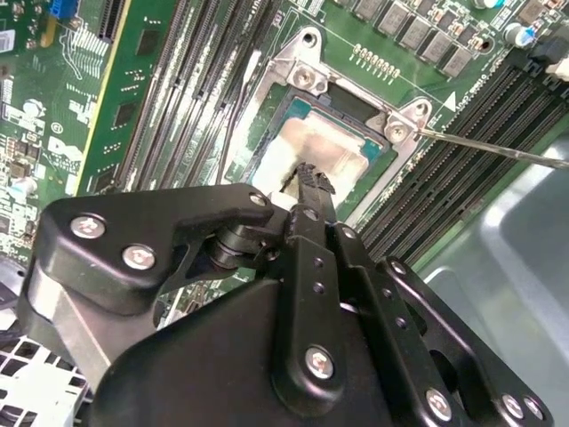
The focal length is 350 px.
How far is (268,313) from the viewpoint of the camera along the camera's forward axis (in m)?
0.076

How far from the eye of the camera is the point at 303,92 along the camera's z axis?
14.6cm

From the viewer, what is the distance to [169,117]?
0.506ft

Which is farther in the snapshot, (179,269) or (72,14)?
(72,14)

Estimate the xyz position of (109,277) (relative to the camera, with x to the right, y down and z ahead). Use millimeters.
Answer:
(-31, 12, 63)

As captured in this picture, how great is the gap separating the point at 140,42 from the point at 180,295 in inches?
5.79

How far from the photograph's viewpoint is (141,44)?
4.75 inches

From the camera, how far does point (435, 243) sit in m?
0.189

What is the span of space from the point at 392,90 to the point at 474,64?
0.033m

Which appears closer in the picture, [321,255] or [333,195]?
[321,255]

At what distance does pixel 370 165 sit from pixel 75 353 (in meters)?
0.133

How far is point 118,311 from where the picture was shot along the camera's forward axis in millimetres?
66

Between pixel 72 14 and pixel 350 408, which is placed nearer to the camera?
pixel 350 408

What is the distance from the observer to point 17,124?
16.0 centimetres

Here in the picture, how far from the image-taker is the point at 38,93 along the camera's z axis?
15.2 centimetres

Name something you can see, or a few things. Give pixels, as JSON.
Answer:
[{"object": "thin metal lever", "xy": [498, 152]}]

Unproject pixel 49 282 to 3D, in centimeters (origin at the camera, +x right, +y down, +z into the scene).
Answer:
(-4.4, 1.3, 6.6)

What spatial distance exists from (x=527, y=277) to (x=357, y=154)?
88mm
